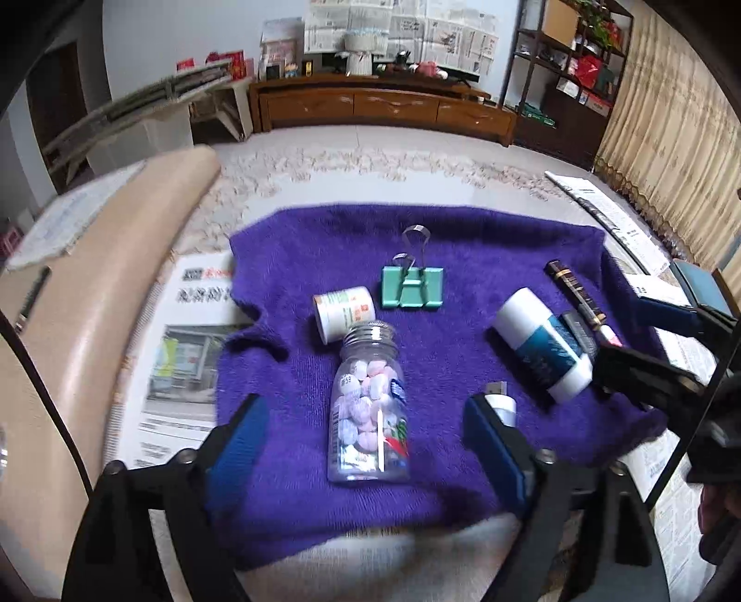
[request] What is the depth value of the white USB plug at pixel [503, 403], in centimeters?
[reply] 13.6 cm, roughly.
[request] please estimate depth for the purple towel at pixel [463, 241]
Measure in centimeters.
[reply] The camera is 23.3 cm from the purple towel at pixel [463, 241].
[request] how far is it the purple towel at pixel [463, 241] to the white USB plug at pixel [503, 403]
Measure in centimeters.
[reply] Best guess: 15.0 cm.
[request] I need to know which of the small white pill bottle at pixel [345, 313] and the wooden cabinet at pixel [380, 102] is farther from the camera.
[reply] the wooden cabinet
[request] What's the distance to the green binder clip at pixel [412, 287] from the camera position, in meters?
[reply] Somewhere near 0.189 m.
